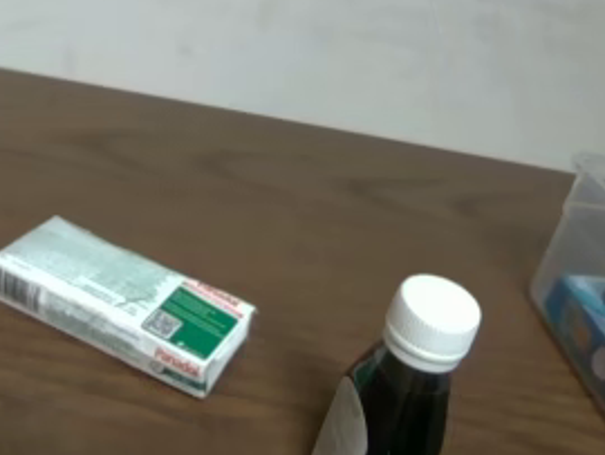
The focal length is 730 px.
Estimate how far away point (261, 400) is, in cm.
34.7
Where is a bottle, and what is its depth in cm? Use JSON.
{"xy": [393, 424], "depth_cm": 25.8}
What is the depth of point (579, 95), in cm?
64.1
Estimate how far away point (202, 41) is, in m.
0.582
